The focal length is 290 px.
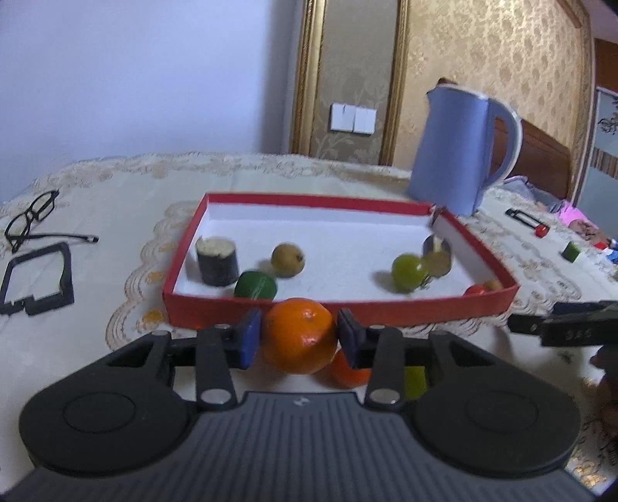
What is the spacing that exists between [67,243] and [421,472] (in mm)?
357

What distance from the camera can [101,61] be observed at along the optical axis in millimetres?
610

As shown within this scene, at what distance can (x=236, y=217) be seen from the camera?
13.23 inches

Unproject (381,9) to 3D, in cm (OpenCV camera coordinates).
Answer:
(28.0, -82.2, 72.7)

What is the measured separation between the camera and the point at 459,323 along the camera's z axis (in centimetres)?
21.9

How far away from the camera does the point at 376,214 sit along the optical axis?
1.188 ft

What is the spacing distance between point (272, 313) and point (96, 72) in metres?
0.994

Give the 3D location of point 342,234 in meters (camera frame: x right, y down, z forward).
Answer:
(0.047, -0.011, 0.330)

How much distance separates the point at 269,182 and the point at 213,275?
0.284m

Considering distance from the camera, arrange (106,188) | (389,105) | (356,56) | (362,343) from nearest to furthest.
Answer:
(362,343), (106,188), (356,56), (389,105)

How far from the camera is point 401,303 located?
193 millimetres

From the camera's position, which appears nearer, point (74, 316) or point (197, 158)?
point (74, 316)

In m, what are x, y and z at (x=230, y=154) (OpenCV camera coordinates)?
(-0.166, -0.210, 0.637)

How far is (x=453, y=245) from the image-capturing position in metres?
0.331

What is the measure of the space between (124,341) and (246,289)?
98 mm

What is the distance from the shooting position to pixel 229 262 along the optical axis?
0.729ft

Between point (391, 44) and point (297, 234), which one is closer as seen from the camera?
point (297, 234)

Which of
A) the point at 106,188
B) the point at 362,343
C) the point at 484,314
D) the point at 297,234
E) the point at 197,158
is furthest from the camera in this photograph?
the point at 197,158

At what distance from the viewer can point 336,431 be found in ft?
0.165

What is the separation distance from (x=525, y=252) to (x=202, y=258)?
1.519 ft

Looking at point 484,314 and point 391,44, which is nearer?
point 484,314

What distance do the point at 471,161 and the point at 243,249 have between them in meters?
0.406

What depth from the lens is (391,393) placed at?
61 millimetres
